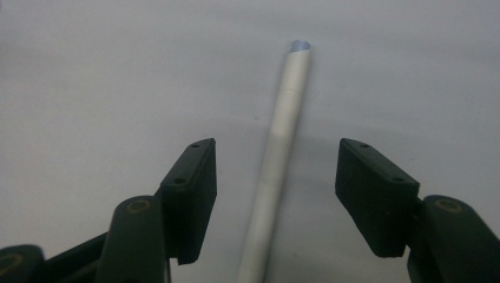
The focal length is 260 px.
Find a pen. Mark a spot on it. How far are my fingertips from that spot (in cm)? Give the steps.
Where the fingertips would meet: at (270, 156), depth ≈ 11.2 cm
Pen: at (277, 159), depth ≈ 13.7 cm
Ahead = object depth − fingertip depth = 13.7 − 11.2 = 2.5 cm
Right of the fingertips ≈ 0.6 cm
Down from the fingertips ≈ 0.3 cm
Total distance = √(ahead² + right² + down²) = √(2.5² + 0.6² + 0.3²) = 2.6 cm
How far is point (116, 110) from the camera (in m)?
0.149
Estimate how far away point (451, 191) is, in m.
0.137
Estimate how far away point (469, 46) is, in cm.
14.3
